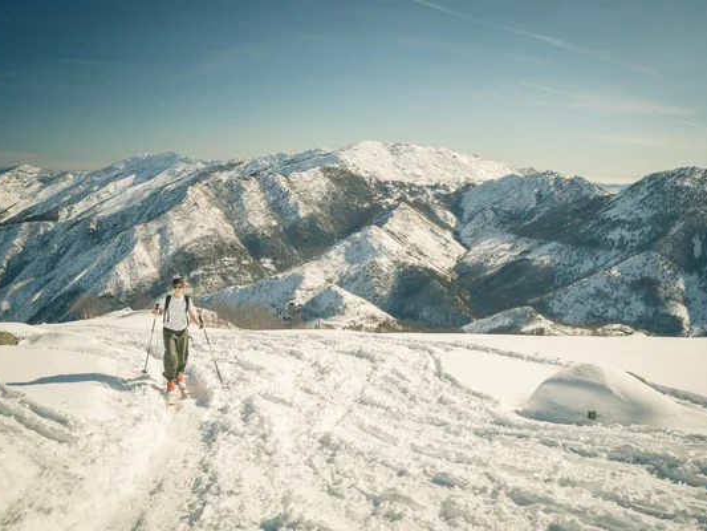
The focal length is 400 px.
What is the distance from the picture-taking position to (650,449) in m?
6.96

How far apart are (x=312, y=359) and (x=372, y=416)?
436 cm

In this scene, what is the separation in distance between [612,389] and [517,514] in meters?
5.16

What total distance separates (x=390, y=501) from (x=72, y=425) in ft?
18.9

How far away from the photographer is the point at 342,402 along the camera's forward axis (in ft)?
31.8

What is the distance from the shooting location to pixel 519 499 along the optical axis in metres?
5.77

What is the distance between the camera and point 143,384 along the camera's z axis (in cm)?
979

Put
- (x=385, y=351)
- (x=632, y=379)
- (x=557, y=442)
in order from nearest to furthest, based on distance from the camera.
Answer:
(x=557, y=442) → (x=632, y=379) → (x=385, y=351)

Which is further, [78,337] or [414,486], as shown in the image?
[78,337]

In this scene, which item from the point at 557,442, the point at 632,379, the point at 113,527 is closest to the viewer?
the point at 113,527

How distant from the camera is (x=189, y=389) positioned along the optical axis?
10208 millimetres

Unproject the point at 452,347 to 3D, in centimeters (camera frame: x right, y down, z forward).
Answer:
(385, 323, 1572)

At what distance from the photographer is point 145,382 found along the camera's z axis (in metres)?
9.91

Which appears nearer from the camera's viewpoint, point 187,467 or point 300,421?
point 187,467

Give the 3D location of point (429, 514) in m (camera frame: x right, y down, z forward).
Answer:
(1.02, 3.39, 5.44)

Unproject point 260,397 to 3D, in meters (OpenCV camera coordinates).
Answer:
(-2.22, 3.17, 9.41)

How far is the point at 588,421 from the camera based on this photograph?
853 cm

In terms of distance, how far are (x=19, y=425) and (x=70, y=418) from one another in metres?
0.78

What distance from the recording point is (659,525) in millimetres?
5077

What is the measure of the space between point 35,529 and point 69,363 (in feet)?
22.7

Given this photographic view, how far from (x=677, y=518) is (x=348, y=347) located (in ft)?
34.1

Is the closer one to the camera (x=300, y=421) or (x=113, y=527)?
(x=113, y=527)

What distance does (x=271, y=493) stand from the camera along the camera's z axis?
587cm
